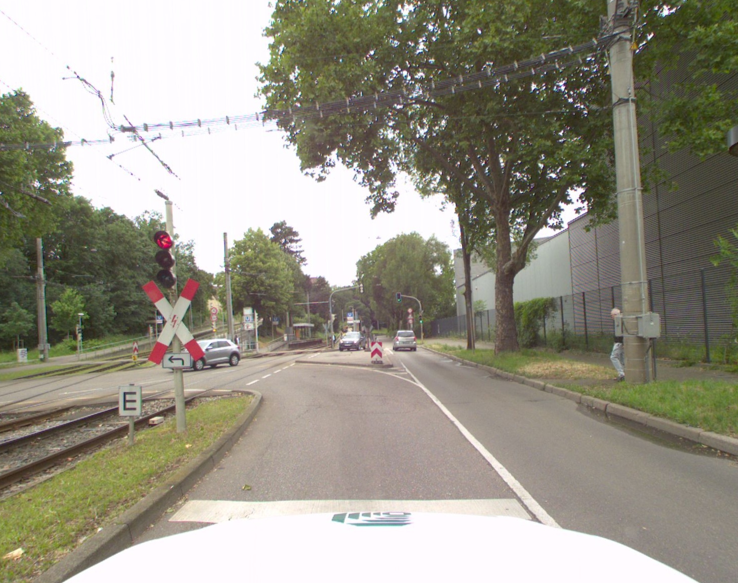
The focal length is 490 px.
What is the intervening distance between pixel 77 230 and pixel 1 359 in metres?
25.7

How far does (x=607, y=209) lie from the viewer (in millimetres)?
15376

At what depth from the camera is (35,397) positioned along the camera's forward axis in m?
15.6

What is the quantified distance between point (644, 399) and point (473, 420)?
3021 millimetres

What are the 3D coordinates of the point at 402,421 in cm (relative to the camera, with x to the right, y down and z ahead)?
(57, 220, 818)

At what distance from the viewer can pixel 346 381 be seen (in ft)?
50.6

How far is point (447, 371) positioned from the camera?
742 inches

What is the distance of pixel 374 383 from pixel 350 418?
596 centimetres

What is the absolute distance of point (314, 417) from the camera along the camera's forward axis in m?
8.68

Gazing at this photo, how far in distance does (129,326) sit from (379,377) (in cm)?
6105

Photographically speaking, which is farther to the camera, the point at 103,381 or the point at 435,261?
the point at 435,261

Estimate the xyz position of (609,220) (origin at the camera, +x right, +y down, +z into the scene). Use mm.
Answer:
(7150, -2062, 14807)

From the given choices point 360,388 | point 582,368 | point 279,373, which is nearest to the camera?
point 360,388

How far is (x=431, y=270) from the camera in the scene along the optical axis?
249ft

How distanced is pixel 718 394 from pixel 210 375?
17.6 meters

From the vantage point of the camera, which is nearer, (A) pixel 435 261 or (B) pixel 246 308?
(B) pixel 246 308

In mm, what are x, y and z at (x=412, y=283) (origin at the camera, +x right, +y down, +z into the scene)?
(5861, -974, 66648)

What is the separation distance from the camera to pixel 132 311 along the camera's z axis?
219 feet

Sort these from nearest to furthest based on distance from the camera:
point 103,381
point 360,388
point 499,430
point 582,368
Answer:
point 499,430, point 360,388, point 582,368, point 103,381

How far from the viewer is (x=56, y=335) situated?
188ft

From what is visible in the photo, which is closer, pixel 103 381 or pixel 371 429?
pixel 371 429

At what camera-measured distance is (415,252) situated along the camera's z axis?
68.5m

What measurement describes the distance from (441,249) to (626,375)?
66646mm
